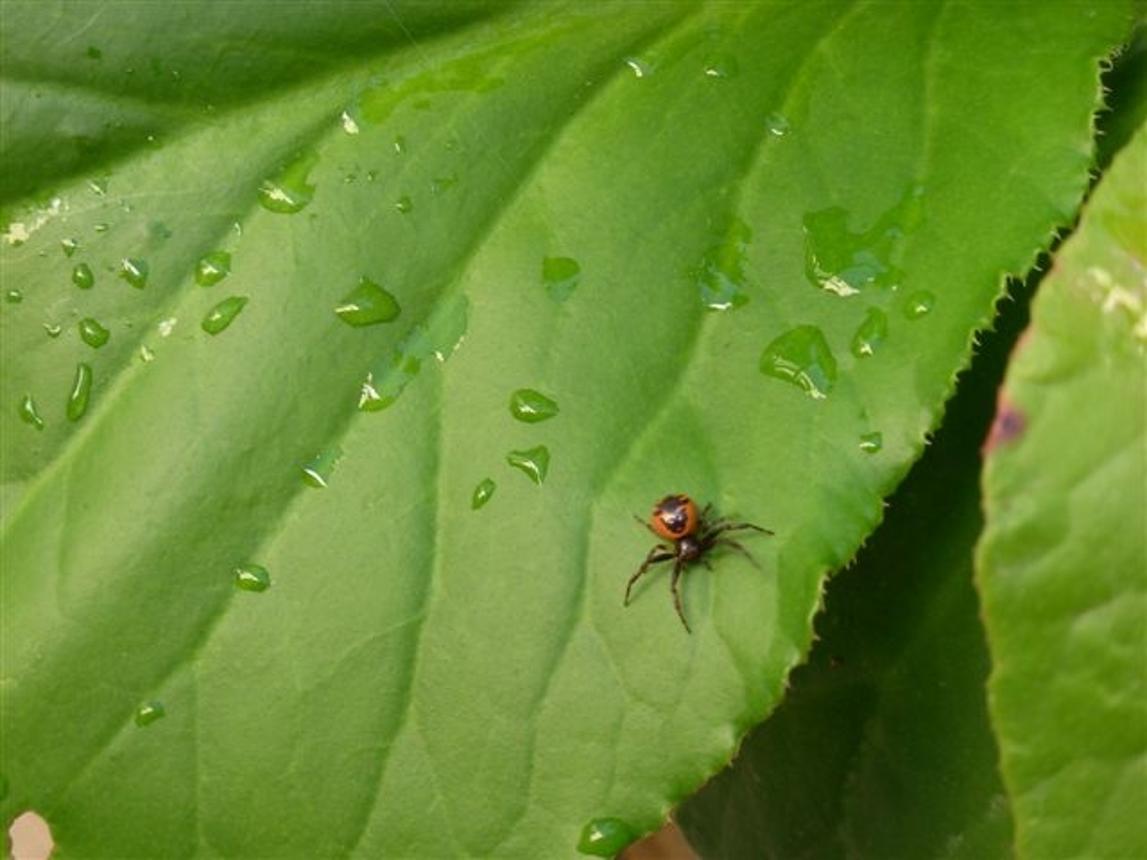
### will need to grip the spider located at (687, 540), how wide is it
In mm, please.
I'd say 11 mm.

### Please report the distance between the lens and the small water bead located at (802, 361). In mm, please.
Roughly 165 mm.

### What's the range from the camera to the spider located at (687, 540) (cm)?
Roughly 16.2 cm.

